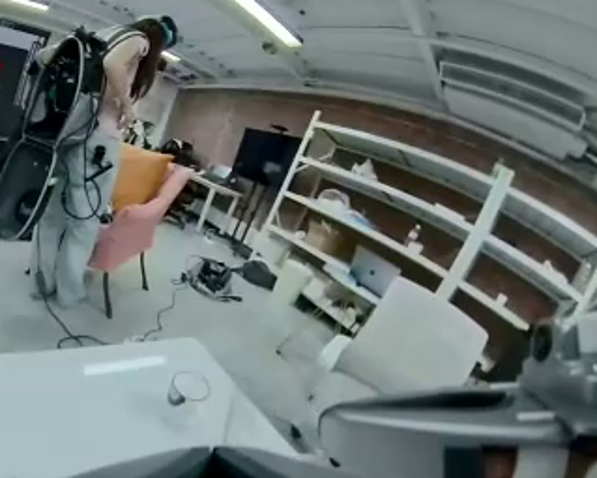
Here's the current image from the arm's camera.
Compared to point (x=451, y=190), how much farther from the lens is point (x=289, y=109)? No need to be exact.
around 1.3 m
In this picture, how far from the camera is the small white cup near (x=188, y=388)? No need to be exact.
around 0.4 m
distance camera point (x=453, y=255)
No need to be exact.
around 2.8 m
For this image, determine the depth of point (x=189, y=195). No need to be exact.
around 4.1 m
